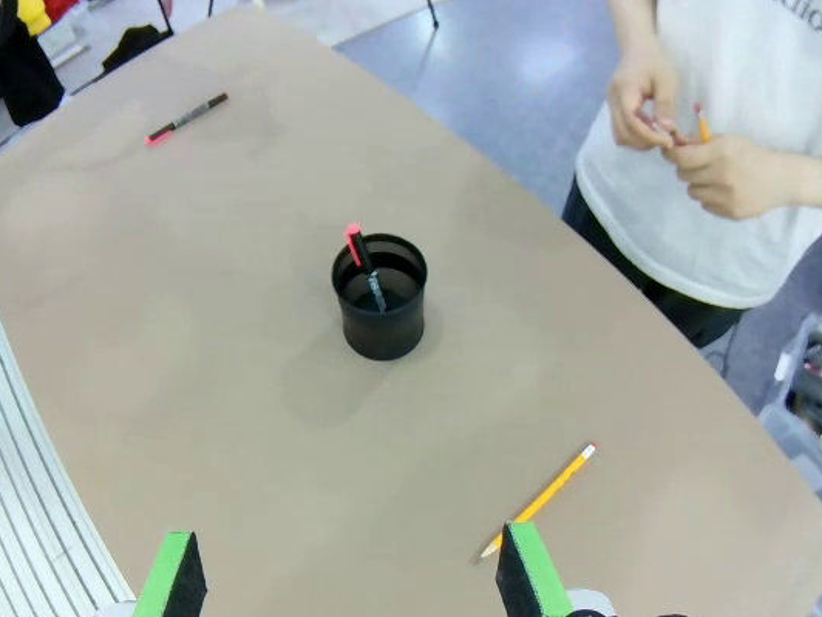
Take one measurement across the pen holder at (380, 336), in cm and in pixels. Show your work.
Physical span ≈ 12.0 cm
Edges: (380, 234), (380, 359)
Span in the image = 359 − 234 = 125 px
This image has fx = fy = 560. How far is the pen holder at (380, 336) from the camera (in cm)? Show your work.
Distance = focal length × physical span ÷ span in the image = 560 × 12.0 ÷ 125 = 53.8 cm
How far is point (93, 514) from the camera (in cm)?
52.3
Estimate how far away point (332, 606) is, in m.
0.470
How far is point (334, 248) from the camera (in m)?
0.607
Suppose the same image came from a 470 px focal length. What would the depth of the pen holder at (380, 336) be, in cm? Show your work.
Distance = focal length × physical span ÷ span in the image = 470 × 12.0 ÷ 125 = 45.1 cm
